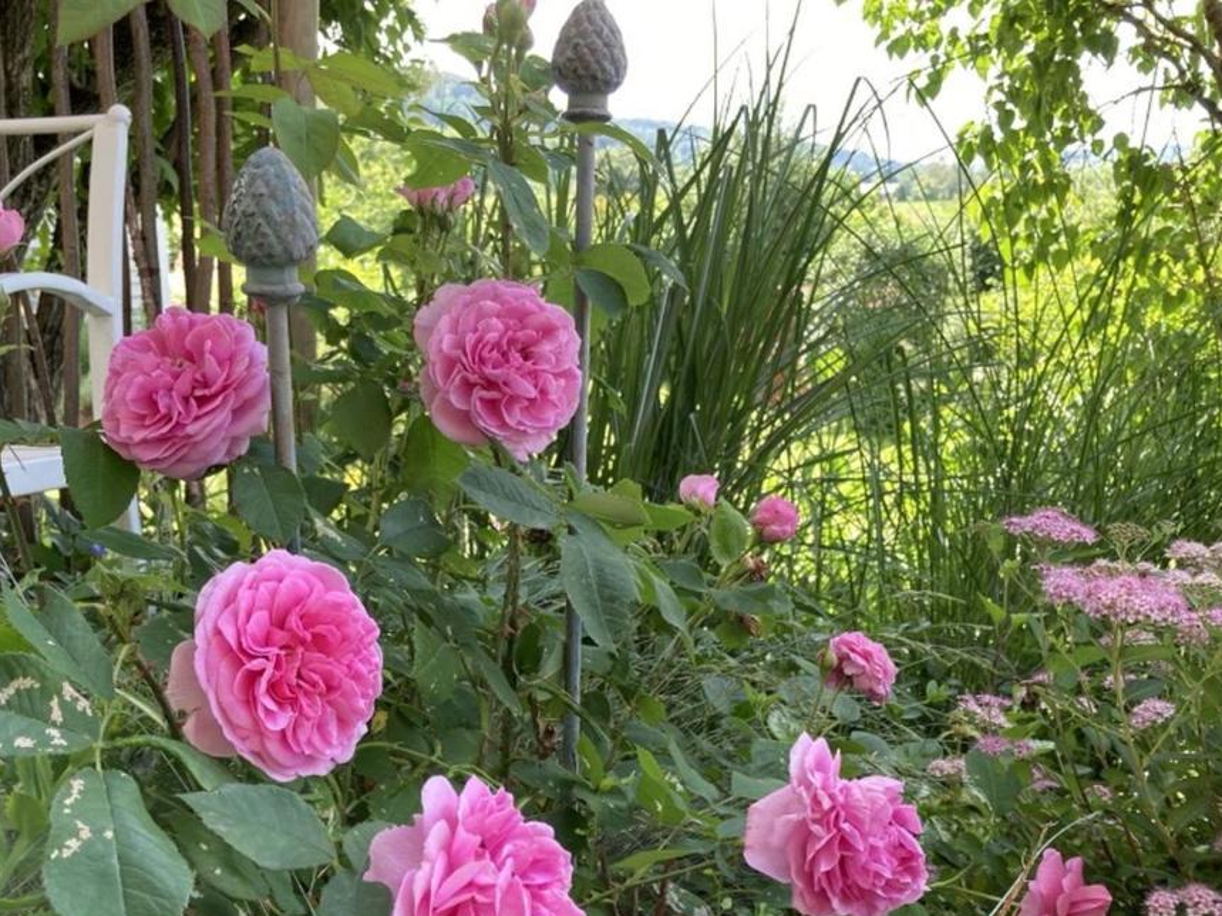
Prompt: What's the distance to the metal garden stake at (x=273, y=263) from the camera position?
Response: 1.58 meters

